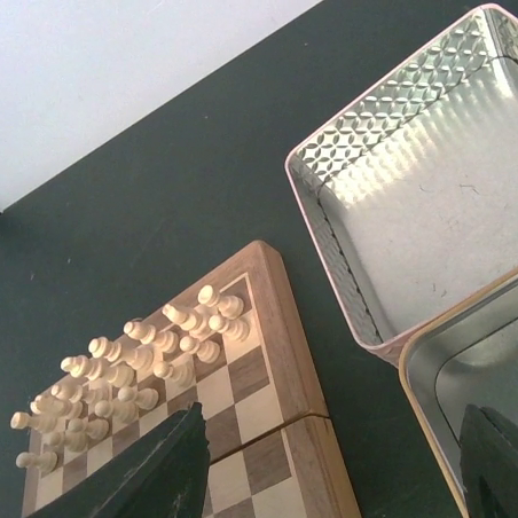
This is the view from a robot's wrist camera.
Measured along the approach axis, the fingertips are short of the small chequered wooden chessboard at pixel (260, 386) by 0.157 meters.
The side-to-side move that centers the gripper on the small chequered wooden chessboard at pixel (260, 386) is 0.044 meters left.
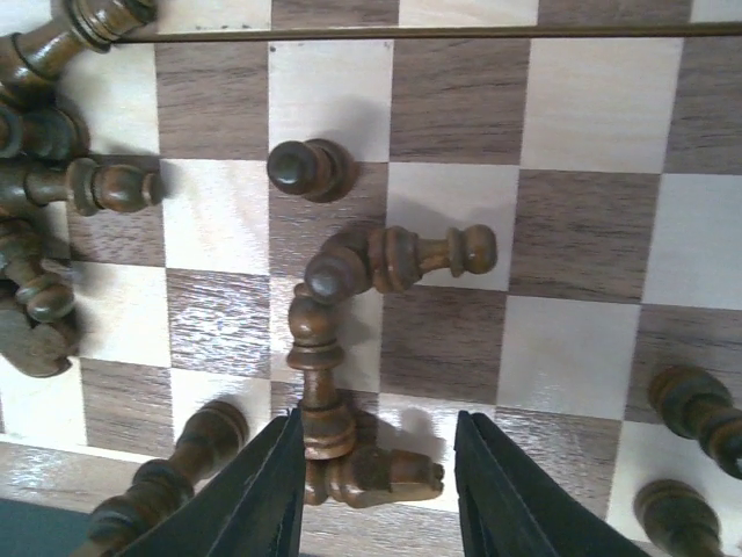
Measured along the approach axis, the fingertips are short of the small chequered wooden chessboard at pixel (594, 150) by 0.033 meters.
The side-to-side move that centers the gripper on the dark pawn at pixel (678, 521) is 0.069 meters right.
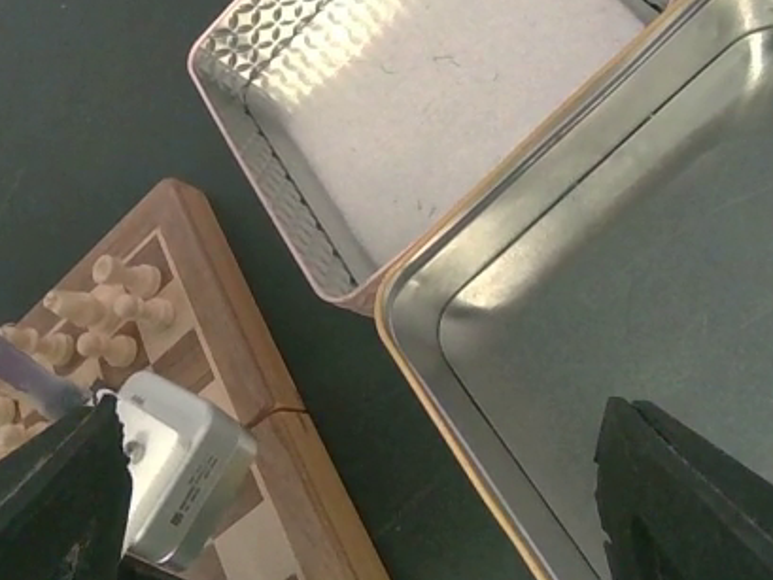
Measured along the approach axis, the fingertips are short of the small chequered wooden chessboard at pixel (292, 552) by 0.120 meters.
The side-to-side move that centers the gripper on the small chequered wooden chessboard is 0.023 meters left.
